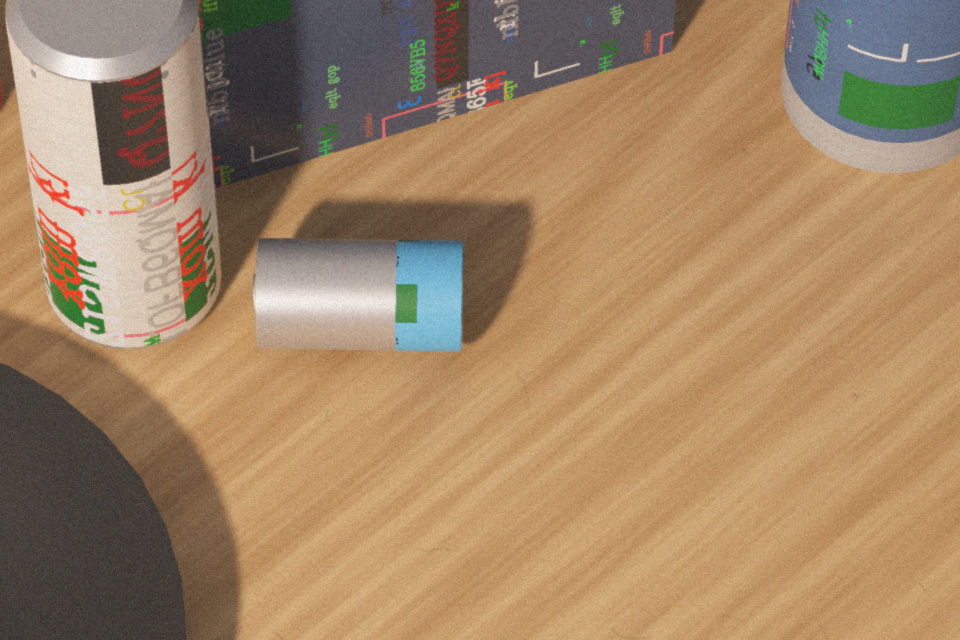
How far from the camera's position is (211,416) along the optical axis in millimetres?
1075

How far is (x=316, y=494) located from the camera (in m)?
1.059

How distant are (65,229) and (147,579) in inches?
4.14

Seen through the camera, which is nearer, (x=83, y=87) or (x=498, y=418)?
(x=83, y=87)

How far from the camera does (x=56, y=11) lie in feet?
3.249

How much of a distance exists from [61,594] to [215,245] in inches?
4.67

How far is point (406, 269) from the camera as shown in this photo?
1066mm

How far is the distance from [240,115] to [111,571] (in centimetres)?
15.6

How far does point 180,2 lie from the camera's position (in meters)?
0.992

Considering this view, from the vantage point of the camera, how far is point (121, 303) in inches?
41.92

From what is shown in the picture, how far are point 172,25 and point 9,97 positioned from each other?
0.170 meters

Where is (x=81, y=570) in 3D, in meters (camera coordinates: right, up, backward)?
(-0.113, -0.071, -1.029)

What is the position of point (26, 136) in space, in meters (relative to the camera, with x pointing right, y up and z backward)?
(-0.128, 0.052, -1.026)

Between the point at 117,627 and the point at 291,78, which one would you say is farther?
the point at 291,78

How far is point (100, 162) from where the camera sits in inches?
39.79

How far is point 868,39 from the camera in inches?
42.61
